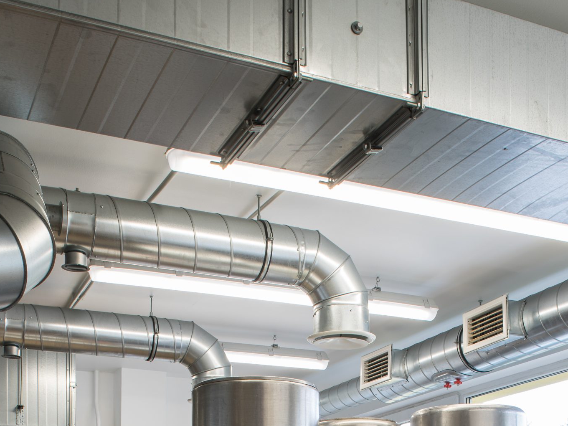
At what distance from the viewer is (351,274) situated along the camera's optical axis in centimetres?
485

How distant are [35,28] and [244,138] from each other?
87 cm

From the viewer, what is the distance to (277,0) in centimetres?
266

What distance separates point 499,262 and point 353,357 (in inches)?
118

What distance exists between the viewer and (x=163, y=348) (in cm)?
662

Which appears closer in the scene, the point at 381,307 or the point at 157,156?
the point at 157,156

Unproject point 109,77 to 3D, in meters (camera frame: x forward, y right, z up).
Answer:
(2.66, -0.56, 0.43)

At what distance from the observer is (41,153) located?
15.2 ft

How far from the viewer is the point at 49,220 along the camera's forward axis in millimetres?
4090

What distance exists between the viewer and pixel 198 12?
253cm

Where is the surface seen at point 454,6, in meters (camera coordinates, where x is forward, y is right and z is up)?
(2.90, 0.61, 0.74)

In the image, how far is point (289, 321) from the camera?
7670mm

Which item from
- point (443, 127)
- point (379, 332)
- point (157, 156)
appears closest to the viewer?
point (443, 127)

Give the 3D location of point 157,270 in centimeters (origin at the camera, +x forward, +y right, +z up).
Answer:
(486, -73, -33)

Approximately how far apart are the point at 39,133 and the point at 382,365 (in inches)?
171

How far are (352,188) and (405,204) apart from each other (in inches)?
12.5

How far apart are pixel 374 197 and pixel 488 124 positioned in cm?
108

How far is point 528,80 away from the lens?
2.97 metres

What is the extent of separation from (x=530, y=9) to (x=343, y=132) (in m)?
0.91

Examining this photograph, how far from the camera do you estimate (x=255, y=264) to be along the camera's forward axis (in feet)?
15.1

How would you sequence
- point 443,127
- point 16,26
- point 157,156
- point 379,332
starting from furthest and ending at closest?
1. point 379,332
2. point 157,156
3. point 443,127
4. point 16,26

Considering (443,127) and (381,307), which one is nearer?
(443,127)

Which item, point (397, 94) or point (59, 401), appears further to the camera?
point (59, 401)
